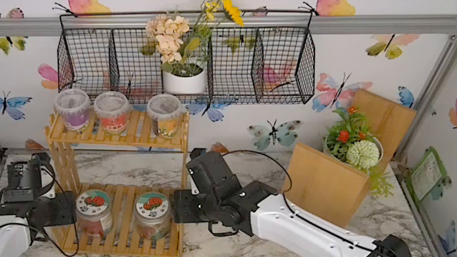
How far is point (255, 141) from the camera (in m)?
1.22
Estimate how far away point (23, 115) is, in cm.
118.0
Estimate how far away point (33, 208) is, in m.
0.69
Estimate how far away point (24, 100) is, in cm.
114.0
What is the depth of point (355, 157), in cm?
91.9
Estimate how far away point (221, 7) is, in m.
0.87
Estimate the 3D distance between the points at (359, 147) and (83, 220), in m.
0.64
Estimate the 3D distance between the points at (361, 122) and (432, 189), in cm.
33.7
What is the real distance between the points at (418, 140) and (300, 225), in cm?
80.3
